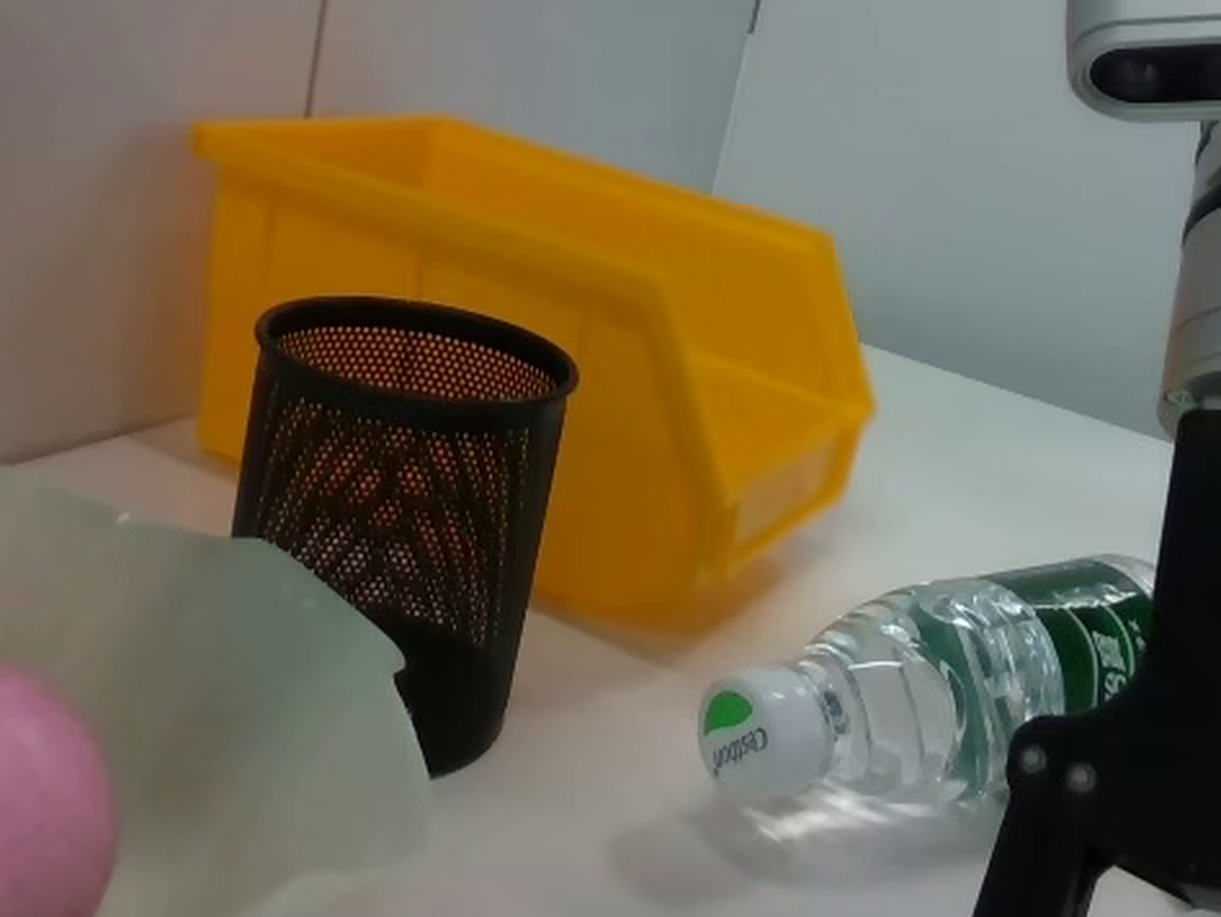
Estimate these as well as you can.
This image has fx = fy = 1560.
- width of the cap in scene: 33 millimetres.
- viewer distance to the cap: 387 millimetres.
- straight-line distance the cap at column 766, row 737 to the bottle at column 902, row 701: 42 millimetres.
